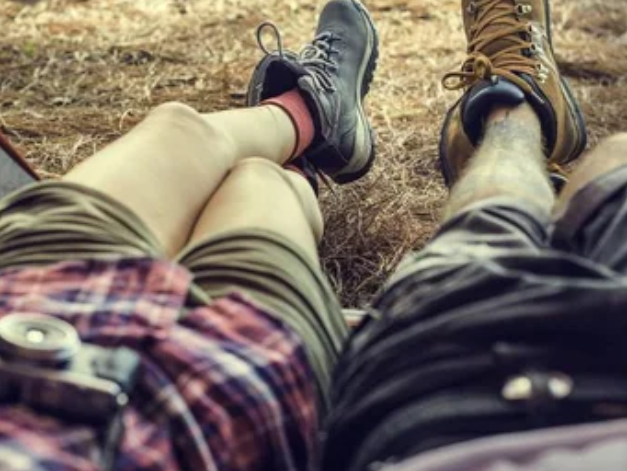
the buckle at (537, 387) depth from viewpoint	1.3 m
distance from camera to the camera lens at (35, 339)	1.3 m
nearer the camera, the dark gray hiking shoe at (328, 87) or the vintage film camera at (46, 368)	the vintage film camera
